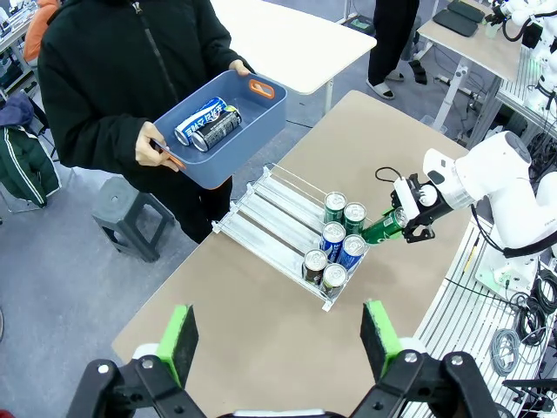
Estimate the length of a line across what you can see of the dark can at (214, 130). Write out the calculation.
Real size ≈ 12.8 cm
Endpoints: (194, 146), (238, 112)
Size in pixels = sqrt((238 - 194)^2 + (146 - 112)^2) = 56 px
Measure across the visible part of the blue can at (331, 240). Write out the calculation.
Real size ≈ 4.6 cm
Endpoints: (321, 238), (341, 243)
Size in pixels = sqrt((341 - 321)^2 + (243 - 238)^2) = 21 px
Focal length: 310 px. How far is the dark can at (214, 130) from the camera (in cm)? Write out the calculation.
Depth = focal length * real size / size in pixels = 310 * 12.8 / 56 = 70.9 cm
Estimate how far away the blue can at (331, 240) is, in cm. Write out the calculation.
Depth = focal length * real size / size in pixels = 310 * 4.6 / 21 = 67.9 cm
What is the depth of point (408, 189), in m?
0.530
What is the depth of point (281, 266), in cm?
79.5
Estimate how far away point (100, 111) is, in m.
0.634
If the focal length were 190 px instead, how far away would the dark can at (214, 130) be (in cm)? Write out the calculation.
Depth = focal length * real size / size in pixels = 190 * 12.8 / 56 = 43.4 cm
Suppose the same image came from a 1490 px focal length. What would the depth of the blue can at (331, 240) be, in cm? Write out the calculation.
Depth = focal length * real size / size in pixels = 1490 * 4.6 / 21 = 326.4 cm
